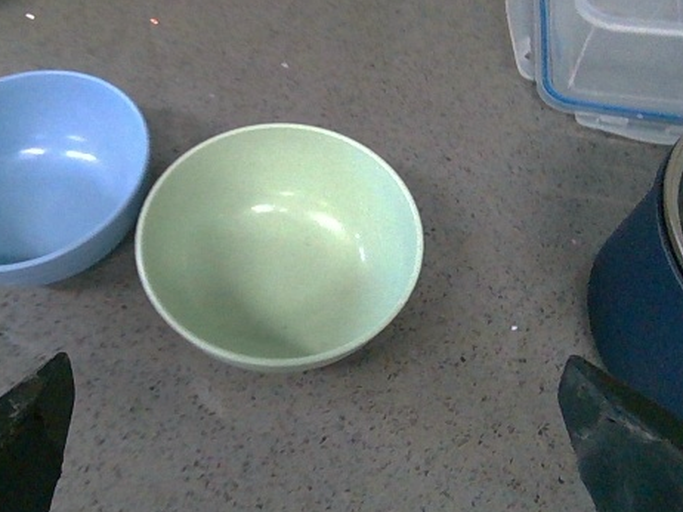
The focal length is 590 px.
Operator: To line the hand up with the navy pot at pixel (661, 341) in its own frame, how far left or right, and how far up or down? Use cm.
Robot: Move the gripper 16.2 cm to the right and 9.0 cm down.
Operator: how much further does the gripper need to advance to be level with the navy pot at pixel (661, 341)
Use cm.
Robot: 11.5 cm.
